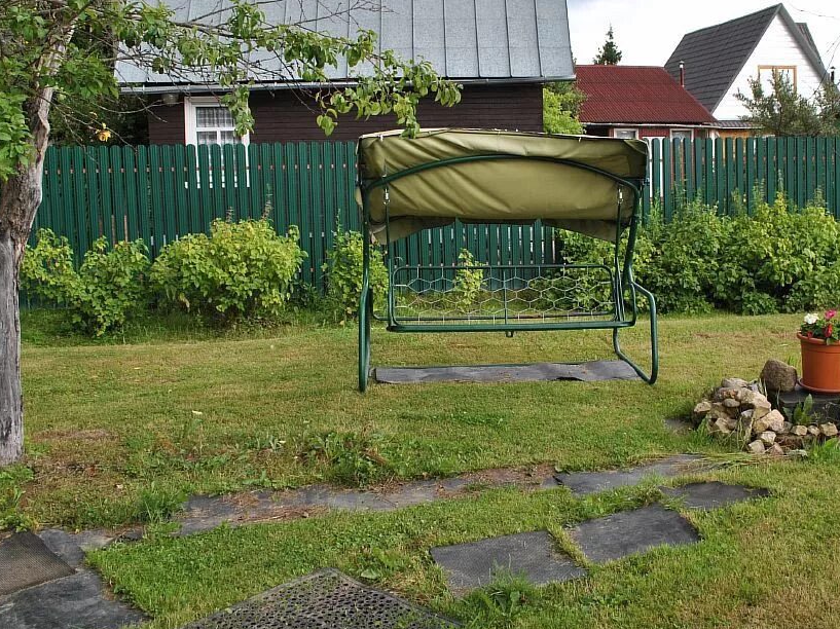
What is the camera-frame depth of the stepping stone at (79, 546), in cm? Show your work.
Edge pixels: (37, 535), (112, 537)
Physical size across the line of sight ~ 34.3 cm
Apparent size = sqrt((112 - 37)**2 + (537 - 535)**2) = 75 px
Focal length ~ 910 px
Distance = focal length * physical size / apparent size = 910 * 34.3 / 75 = 416.2 cm
